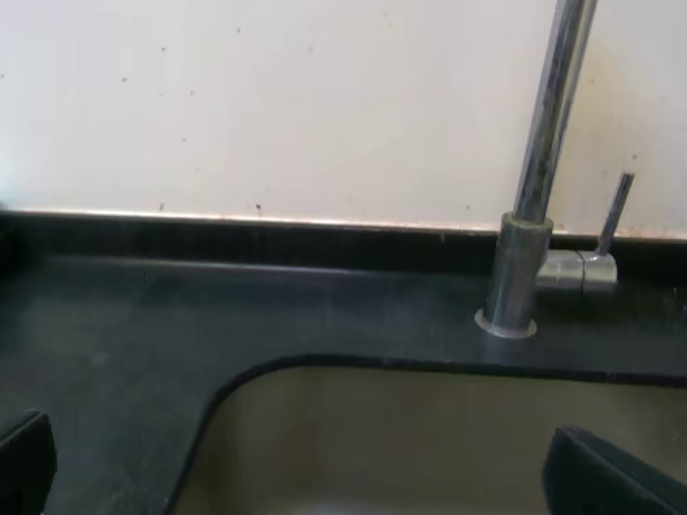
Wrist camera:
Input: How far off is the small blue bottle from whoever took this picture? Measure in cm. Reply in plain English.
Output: No small blue bottle in view, so I can't say.
Input: Locate the tap with one point.
Output: (540, 190)
